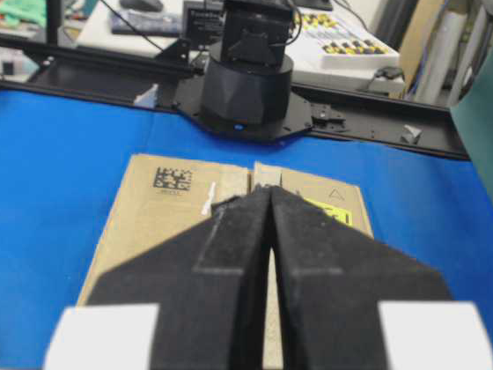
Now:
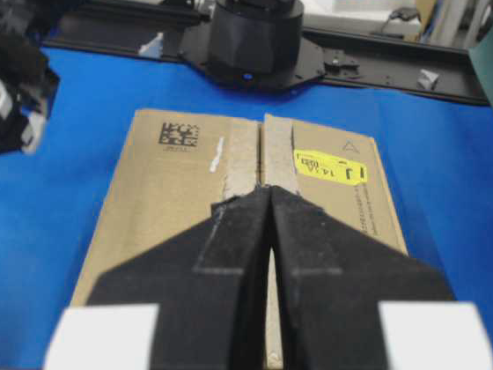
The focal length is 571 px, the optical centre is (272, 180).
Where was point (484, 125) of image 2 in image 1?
[465, 178]
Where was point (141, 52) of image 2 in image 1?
[136, 102]
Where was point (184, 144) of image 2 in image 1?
[177, 188]
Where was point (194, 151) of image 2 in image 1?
[187, 194]
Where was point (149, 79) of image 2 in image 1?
[143, 128]
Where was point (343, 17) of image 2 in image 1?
[330, 74]
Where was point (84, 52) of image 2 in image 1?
[81, 101]
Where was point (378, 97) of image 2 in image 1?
[364, 150]
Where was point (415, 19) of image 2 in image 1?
[400, 78]
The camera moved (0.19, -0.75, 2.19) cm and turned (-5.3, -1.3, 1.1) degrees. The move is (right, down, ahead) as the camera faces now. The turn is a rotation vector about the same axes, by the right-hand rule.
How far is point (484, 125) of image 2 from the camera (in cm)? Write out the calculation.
In image 1: (465, 178)
Lens distortion: small
Corrected for the turn = (465, 178) rotated by (5.3, 1.3, -1.1) degrees = (480, 121)
Disparity in x = 480 − 484 = -4 px, too small to triangulate
Depth by eye ≈ 78.7 cm
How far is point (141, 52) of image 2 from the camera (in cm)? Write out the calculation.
In image 1: (136, 102)
Lens distortion: small
Corrected for the turn = (136, 102) rotated by (5.3, 1.3, -1.1) degrees = (145, 50)
Disparity in x = 145 − 141 = 4 px, too small to triangulate
Depth by eye ≈ 77.0 cm
